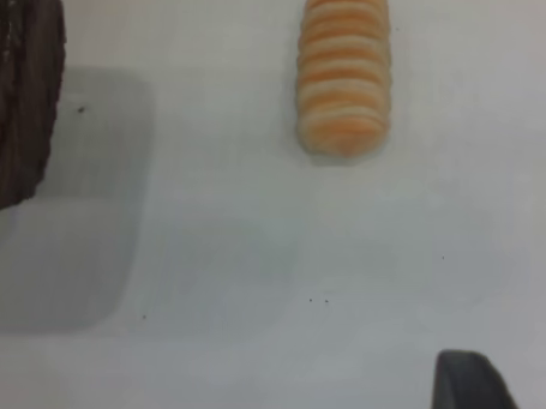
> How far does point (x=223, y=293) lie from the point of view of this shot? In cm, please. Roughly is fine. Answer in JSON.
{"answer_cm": 47}
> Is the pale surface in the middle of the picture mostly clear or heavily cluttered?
Mostly clear
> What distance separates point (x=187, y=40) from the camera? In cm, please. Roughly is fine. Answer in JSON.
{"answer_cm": 57}
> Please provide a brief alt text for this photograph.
Ridged bread roll on a pale surface
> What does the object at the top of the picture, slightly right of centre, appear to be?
A ridged bread roll
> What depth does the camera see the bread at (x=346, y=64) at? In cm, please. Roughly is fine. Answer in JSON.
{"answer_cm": 47}
